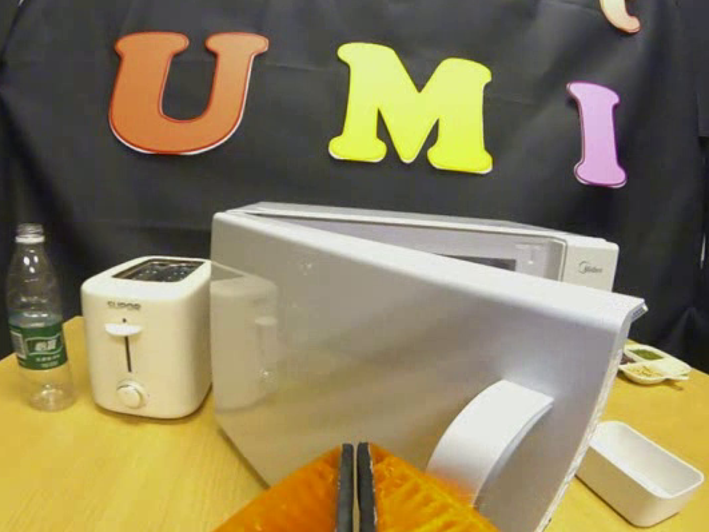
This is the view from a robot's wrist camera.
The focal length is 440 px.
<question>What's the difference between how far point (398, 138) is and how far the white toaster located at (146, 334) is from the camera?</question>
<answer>42.5 centimetres</answer>
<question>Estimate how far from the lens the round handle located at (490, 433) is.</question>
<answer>11.6 centimetres</answer>
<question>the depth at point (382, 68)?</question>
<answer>76.6 centimetres</answer>
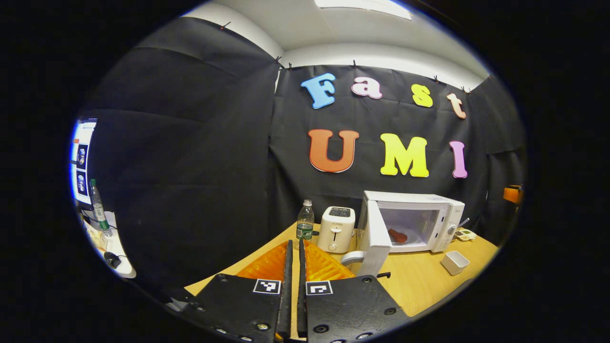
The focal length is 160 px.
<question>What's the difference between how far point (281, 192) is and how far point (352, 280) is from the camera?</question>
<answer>87.0 centimetres</answer>
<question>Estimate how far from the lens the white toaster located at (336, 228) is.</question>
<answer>46.0 centimetres</answer>
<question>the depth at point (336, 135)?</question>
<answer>89.0 centimetres</answer>
